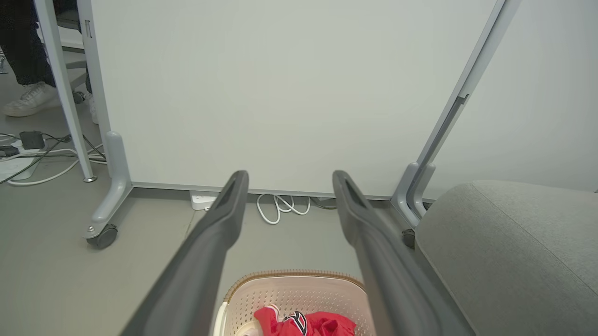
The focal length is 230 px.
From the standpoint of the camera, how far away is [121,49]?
1.669 ft

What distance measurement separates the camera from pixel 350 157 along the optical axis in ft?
2.505

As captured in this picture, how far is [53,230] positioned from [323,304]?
72.7 cm

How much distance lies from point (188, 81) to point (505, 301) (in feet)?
2.676

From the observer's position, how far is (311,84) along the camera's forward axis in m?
0.617

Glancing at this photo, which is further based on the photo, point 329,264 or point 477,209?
point 329,264

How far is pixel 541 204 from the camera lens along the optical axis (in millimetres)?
461

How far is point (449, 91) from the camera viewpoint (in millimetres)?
689

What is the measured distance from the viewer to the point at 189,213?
2.396ft

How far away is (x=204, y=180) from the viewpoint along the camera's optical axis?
0.724m

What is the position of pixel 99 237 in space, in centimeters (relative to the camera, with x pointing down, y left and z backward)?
(19.2, 49.2, -55.1)

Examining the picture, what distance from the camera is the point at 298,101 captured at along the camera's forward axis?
2.084 feet

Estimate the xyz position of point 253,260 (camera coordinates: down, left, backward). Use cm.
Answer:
(27.6, 12.2, -63.3)

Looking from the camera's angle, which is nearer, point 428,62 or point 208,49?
point 208,49

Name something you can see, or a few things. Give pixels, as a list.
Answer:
- white shoe [27, 98]

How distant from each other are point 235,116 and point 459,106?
0.700m

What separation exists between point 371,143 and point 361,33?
12.86 inches

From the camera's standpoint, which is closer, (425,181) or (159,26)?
(159,26)
